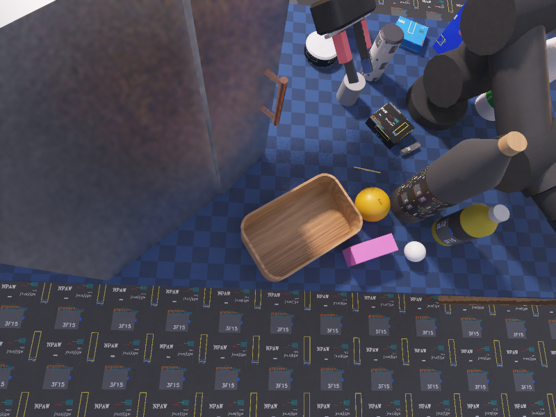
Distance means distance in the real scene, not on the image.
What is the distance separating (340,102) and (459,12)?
1.107 feet

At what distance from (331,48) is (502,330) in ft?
4.972

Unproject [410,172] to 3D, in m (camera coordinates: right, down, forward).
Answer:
(0.307, -0.085, 0.780)

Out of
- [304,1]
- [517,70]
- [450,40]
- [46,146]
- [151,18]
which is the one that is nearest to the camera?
[151,18]

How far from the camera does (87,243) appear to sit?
463mm

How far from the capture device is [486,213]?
1.984 feet

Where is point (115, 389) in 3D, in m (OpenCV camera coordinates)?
(-0.645, 0.716, 1.330)

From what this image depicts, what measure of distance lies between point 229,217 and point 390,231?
0.351 metres

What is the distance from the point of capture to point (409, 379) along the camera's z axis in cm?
145.7

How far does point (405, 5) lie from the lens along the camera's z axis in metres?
2.026

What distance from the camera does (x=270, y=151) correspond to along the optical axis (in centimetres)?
75.7

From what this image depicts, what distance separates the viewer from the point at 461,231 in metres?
0.652

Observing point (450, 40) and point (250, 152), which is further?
point (450, 40)

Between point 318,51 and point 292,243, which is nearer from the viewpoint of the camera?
point 292,243

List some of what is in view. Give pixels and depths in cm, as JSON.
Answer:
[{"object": "box", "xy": [412, 34], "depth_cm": 85.5}, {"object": "battery", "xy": [409, 149], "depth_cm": 78.0}, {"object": "can", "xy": [383, 50], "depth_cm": 73.1}, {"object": "block", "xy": [370, 249], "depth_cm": 66.2}]

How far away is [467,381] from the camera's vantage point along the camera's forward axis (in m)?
1.480

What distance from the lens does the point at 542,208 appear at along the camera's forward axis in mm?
625

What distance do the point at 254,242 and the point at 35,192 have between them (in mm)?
431
